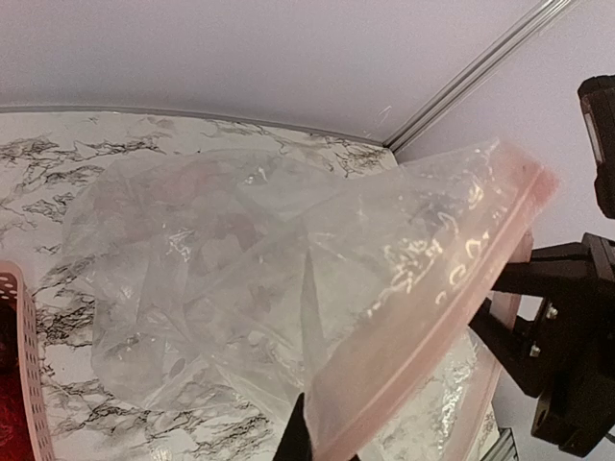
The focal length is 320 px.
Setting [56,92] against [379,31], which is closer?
[56,92]

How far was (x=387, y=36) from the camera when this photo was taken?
45.8cm

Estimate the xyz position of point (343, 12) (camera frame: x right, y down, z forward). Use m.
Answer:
(0.044, -0.329, 0.396)

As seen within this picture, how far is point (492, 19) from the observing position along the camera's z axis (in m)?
0.451

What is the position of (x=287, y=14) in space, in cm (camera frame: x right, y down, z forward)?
(-3.6, -30.9, 37.8)

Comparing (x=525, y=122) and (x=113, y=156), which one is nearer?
(x=113, y=156)

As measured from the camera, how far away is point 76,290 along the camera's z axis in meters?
0.275

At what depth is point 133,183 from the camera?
0.360m

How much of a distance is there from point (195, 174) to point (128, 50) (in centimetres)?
20.3

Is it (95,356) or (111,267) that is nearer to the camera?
(95,356)

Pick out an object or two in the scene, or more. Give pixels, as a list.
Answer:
- pinkish zipper (432, 327)

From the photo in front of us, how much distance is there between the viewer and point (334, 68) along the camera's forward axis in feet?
1.641

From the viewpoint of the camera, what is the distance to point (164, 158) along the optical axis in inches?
15.89

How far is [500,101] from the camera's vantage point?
55.1 centimetres

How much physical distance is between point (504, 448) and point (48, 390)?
78.2 centimetres

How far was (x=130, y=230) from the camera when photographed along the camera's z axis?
13.11 inches

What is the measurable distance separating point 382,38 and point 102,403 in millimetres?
626

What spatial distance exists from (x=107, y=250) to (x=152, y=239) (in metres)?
0.056
